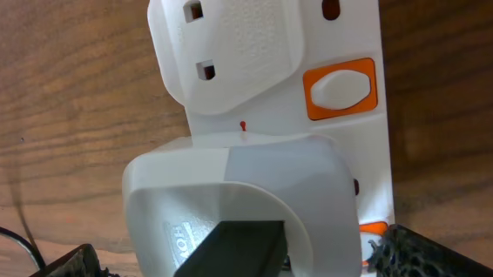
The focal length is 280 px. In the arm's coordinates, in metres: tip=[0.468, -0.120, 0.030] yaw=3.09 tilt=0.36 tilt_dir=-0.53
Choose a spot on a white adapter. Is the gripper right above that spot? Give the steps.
White adapter: pixel (242, 209)
Going straight down, the gripper lands at: (261, 205)
Error right in the picture ≈ 0.009 m, ignoring height (the point only appears left of the landing spot because of the viewpoint)
Error up in the picture ≈ 0.027 m
Picture right, in the arm's axes = (cos(yaw), sin(yaw)) = (cos(3.09), sin(3.09)) = (-0.999, 0.052)
Picture up, in the arm's axes = (-sin(yaw), cos(yaw)) = (-0.052, -0.999)
Move = error right * picture right + error up * picture up = 0.009 * (-0.999, 0.052) + 0.027 * (-0.052, -0.999) = (-0.010, -0.027) m
New position = tip + move = (0.468, -0.120) + (-0.010, -0.027) = (0.458, -0.147) m
Distance to move = sqrt((-0.010)^2 + (-0.027)^2) = 0.029 m
Lined up (within 0.02 m)? 0.029 >= 0.02, so no
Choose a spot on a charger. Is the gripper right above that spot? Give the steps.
Charger: pixel (229, 270)
Going straight down, the gripper lands at: (261, 205)
Error right in the picture ≈ 0.012 m, ignoring height (the point only appears left of the landing spot because of the viewpoint)
Error up in the picture ≈ 0.025 m, ignoring height (the point only appears below the landing spot because of the viewpoint)
Picture right, in the arm's axes = (cos(yaw), sin(yaw)) = (cos(3.09), sin(3.09)) = (-0.999, 0.052)
Picture up, in the arm's axes = (-sin(yaw), cos(yaw)) = (-0.052, -0.999)
Move = error right * picture right + error up * picture up = 0.012 * (-0.999, 0.052) + 0.025 * (-0.052, -0.999) = (-0.013, -0.024) m
New position = tip + move = (0.468, -0.120) + (-0.013, -0.024) = (0.455, -0.144) m
Distance to move = sqrt((-0.013)^2 + (-0.024)^2) = 0.027 m
Lined up (within 0.02 m)? 0.027 >= 0.02, so no
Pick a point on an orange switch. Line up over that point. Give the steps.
Orange switch: pixel (341, 89)
Going straight down, the gripper lands at: (261, 205)
Error right in the picture ≈ 0.029 m
Error up in the picture ≈ 0.056 m
Picture right, in the arm's axes = (cos(yaw), sin(yaw)) = (cos(3.09), sin(3.09)) = (-0.999, 0.052)
Picture up, in the arm's axes = (-sin(yaw), cos(yaw)) = (-0.052, -0.999)
Move = error right * picture right + error up * picture up = 0.029 * (-0.999, 0.052) + 0.056 * (-0.052, -0.999) = (-0.032, -0.054) m
New position = tip + move = (0.468, -0.120) + (-0.032, -0.054) = (0.436, -0.174) m
Distance to move = sqrt((-0.032)^2 + (-0.054)^2) = 0.063 m
Lined up already (within 0.02 m)? 0.063 >= 0.02, so no
